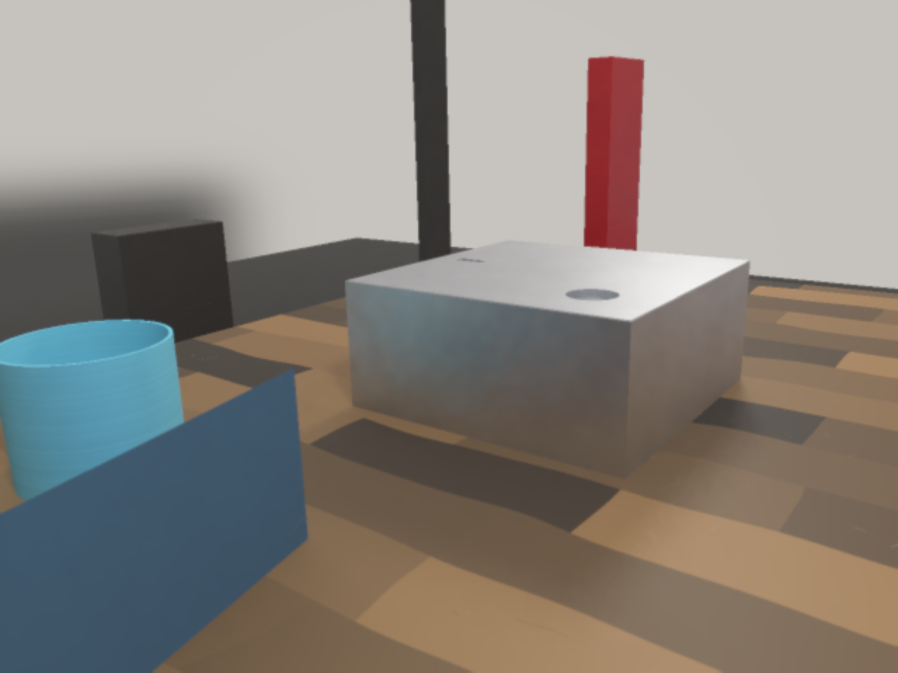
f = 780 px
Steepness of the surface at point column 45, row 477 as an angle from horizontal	90°
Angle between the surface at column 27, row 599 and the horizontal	90°
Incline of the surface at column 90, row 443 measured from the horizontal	90°
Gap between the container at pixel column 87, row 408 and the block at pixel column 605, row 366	8.7 cm
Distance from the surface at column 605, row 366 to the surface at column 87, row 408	20.2 cm
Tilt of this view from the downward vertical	74°
